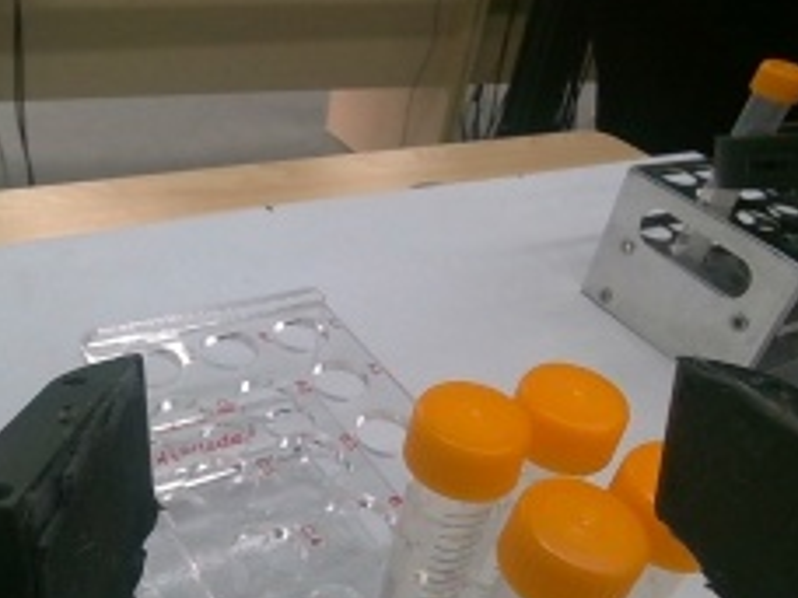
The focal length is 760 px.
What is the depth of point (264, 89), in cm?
163.6
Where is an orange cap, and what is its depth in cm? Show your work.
Pixel: (572, 543)
Edge pixels: (513, 516), (631, 585)
Span in pixels = √((631 − 513)² + (585 − 516)²) = 137 px
True span ≈ 1.9 cm
Depth = focal length × true span / span in pixels = 760 × 1.9 / 137 = 10.5 cm
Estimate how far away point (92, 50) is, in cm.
143.5
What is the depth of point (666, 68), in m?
1.338
